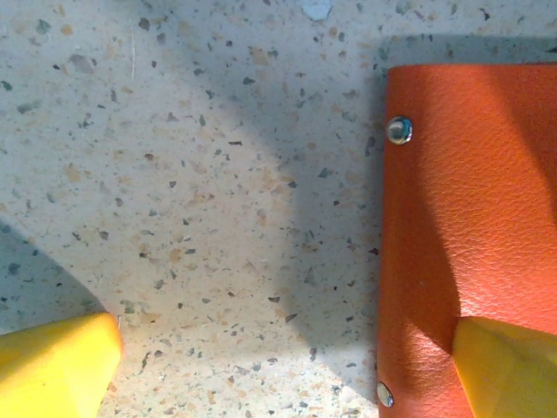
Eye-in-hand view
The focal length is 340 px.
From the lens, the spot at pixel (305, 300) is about 3.8 inches away.
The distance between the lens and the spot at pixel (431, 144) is 3.0 inches.
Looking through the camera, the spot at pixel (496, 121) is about 3.0 inches away.
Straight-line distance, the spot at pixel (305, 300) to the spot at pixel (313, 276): 0.3 inches.
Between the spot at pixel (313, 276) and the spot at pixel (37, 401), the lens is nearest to the spot at pixel (37, 401).
